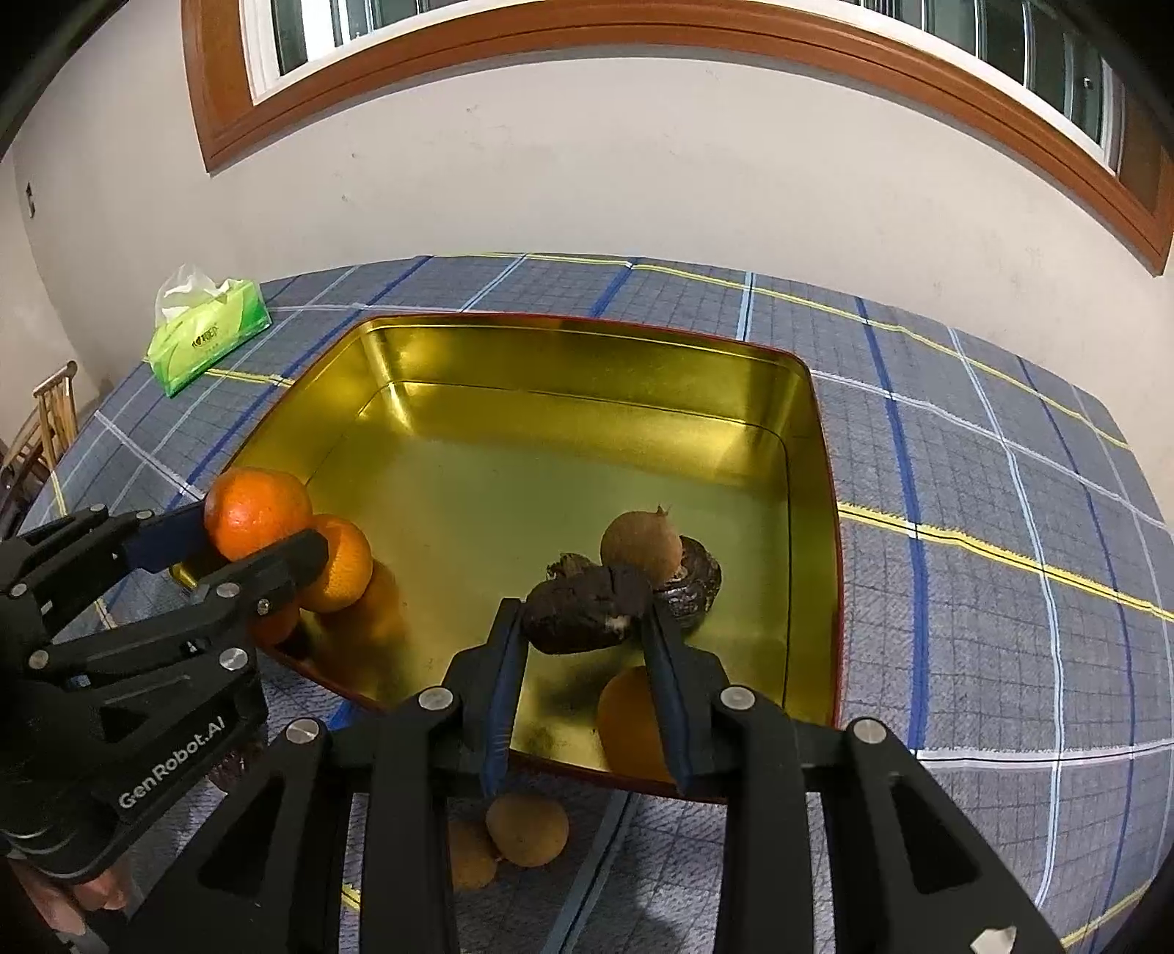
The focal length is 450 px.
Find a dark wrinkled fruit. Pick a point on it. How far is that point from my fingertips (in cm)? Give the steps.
Where the fingertips would meet: pixel (587, 622), depth ≈ 12.9 cm
Dark wrinkled fruit: pixel (585, 610), depth ≈ 10.8 cm
Forward = object depth - fingertip depth = 10.8 - 12.9 = -2.1 cm
Right of the fingertips ≈ -0.1 cm
Down from the fingertips ≈ -0.9 cm
Straight-line distance = sqrt(forward^2 + right^2 + down^2) = sqrt((-2.1)^2 + (-0.1)^2 + (-0.9)^2) = 2.3 cm
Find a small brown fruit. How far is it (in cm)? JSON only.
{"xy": [527, 826], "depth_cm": 10.1}
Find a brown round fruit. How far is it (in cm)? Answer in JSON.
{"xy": [470, 849], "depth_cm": 9.6}
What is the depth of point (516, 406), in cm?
23.7
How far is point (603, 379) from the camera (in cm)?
22.5
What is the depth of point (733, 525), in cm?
18.5
